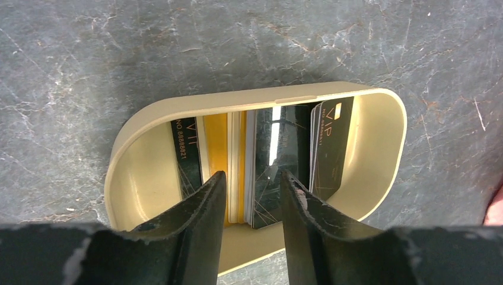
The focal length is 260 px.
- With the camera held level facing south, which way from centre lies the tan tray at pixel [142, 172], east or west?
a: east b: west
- a
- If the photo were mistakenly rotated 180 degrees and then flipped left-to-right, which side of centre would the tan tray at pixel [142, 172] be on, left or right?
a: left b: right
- a
